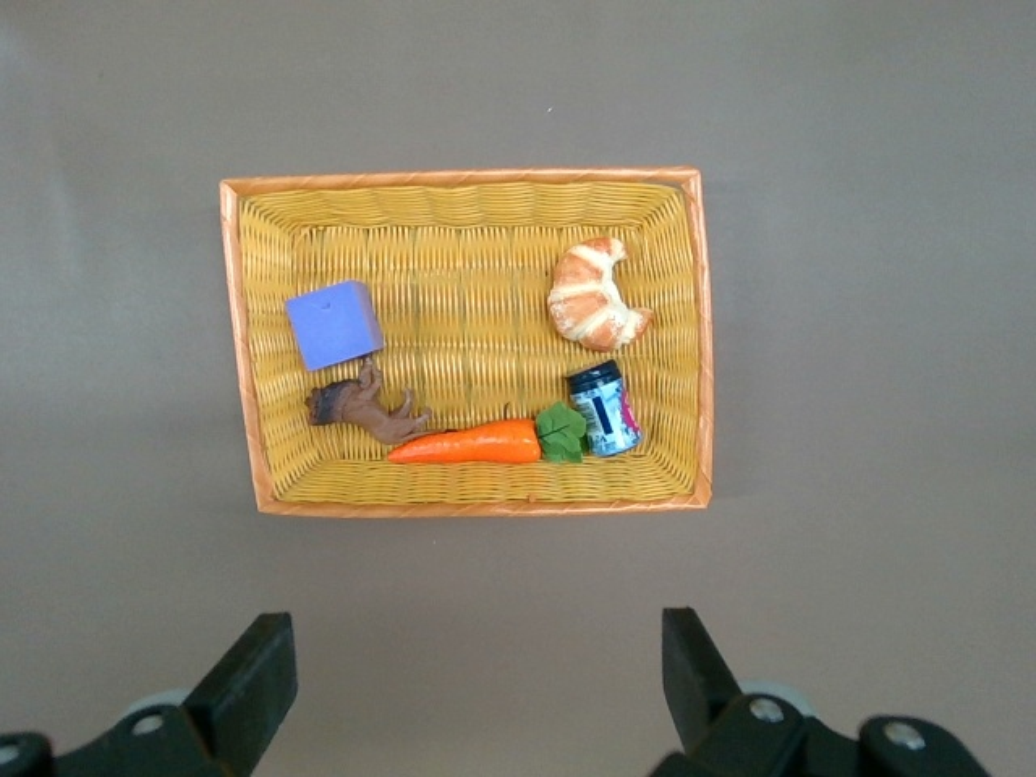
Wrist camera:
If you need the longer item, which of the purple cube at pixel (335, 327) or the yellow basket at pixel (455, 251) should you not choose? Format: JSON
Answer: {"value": "the purple cube"}
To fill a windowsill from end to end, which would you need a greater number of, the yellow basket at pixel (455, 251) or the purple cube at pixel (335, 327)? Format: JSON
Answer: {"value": "the purple cube"}
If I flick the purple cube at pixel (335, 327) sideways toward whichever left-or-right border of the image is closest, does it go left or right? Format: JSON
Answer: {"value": "left"}
